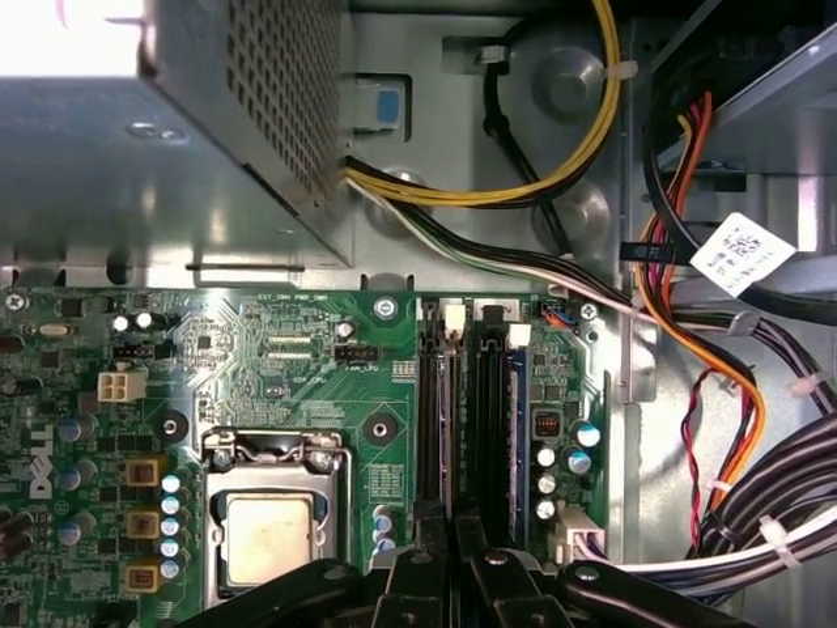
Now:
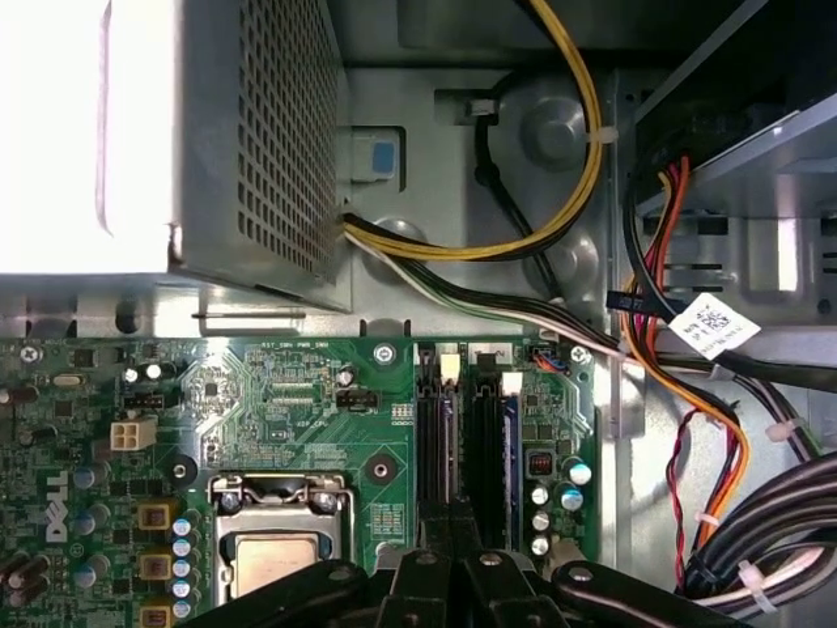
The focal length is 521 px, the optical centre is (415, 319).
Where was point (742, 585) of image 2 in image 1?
[763, 540]
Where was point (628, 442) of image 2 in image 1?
[637, 408]
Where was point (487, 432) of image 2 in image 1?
[491, 390]
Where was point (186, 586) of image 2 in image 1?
[174, 546]
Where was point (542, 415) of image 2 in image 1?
[549, 375]
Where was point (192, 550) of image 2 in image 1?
[182, 509]
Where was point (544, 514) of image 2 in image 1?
[550, 477]
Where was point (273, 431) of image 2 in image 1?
[269, 386]
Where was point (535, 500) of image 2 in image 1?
[541, 462]
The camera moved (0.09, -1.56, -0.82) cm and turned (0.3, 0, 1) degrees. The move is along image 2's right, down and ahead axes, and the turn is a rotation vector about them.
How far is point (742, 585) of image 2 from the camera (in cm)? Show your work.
Same point in image 1: (763, 540)
Lens distortion: small
Without the rotation = (763, 540) rotated by (-0.3, 0, -1) degrees = (768, 537)
Shift in y = 537 - 585 = -48 px
Pixels from centre = 537 - 319 = 218 px
Depth = (focal length * move down - pixels from centre * move ahead) / shift = (521 * (-1.56) - 218 * (-0.82)) / (-48) = (-812.76 - (-178.76)) / (-48) = -634 / (-48) = 13.2 cm
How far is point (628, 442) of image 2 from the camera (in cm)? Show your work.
Same point in image 1: (637, 408)
Lens distortion: small
Without the rotation = (637, 408) rotated by (-0.3, 0, -1) degrees = (639, 407)
Shift in y = 407 - 442 = -35 px
Pixels from centre = 407 - 319 = 88 px
Depth = (focal length * move down - pixels from centre * move ahead) / shift = (521 * (-1.56) - 88 * (-0.82)) / (-35) = (-812.76 - (-72.16)) / (-35) = -740.6 / (-35) = 21.2 cm
